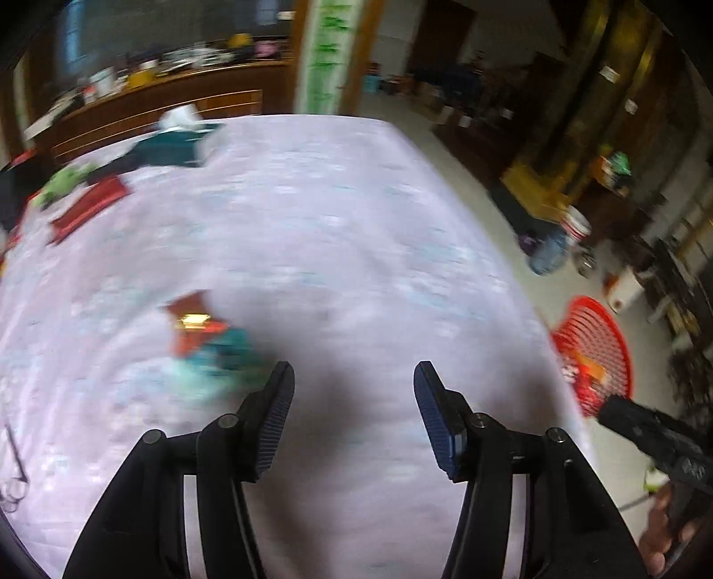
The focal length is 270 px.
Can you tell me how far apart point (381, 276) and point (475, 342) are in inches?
5.15

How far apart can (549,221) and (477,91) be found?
166.5 centimetres

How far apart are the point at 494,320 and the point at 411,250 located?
0.14m

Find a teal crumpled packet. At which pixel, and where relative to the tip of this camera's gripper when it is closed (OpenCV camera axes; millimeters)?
(223, 352), offset (-111, 12, 79)

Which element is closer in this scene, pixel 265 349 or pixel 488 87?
pixel 265 349

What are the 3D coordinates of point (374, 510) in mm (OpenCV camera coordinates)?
(16, 175, 174)

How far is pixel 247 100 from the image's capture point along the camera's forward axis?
75.3 centimetres

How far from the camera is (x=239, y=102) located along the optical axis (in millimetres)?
742

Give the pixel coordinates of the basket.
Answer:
(595, 352)

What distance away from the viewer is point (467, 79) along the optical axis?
6.614ft

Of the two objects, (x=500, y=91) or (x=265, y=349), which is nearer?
(x=265, y=349)

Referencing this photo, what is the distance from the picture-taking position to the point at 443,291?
0.32 meters

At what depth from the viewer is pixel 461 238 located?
0.38 metres

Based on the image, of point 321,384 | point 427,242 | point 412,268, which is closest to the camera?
point 321,384

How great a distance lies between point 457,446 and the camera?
68mm

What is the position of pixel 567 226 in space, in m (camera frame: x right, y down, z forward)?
(1.776, -0.581, 1.725)

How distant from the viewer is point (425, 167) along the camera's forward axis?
49.4cm

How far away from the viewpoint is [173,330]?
0.23 m

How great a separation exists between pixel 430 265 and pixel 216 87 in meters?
0.95
